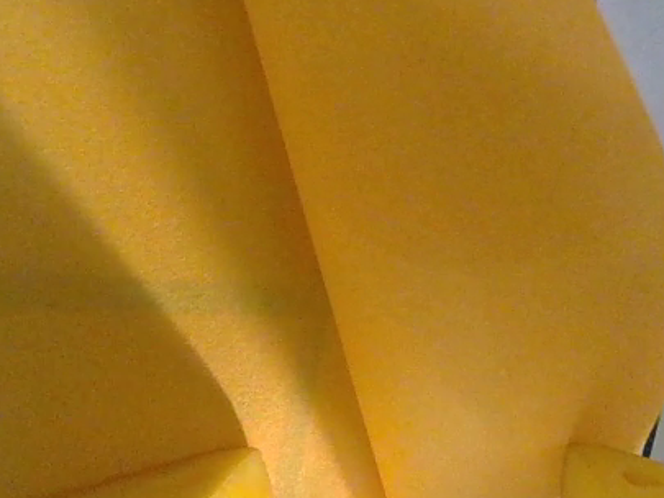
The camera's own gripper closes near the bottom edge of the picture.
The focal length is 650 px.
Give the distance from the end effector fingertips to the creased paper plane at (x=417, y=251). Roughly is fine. I'd put it at 3 centimetres.
